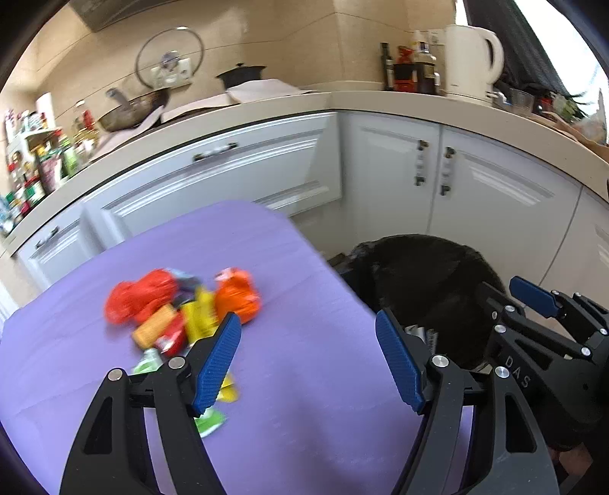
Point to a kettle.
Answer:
(470, 65)

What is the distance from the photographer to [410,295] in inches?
16.39

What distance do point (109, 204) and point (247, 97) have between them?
48.8 cm

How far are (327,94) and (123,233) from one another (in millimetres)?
731

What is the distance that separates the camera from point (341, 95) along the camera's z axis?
58.2cm

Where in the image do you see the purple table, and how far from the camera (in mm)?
(305,381), 151 mm

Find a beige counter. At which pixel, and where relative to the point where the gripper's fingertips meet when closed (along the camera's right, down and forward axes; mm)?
(476, 118), offset (320, -295, 167)

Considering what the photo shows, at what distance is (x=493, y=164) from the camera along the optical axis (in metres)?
0.335

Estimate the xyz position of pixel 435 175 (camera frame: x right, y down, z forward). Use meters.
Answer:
(0.309, -0.194, 0.479)

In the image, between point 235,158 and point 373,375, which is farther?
point 235,158

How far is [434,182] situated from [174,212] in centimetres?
67.0

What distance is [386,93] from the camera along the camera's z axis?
45.0 centimetres

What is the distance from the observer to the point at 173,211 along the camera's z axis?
0.541 m

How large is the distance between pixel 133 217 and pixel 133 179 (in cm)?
10.5

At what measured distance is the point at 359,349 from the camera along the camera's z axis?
0.165 m

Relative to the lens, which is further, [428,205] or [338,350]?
[428,205]

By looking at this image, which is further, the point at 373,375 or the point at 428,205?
the point at 428,205

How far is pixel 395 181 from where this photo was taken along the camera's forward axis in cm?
60.7

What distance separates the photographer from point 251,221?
1.119 feet

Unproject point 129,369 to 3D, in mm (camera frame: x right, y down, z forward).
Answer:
(-174, 111, 157)
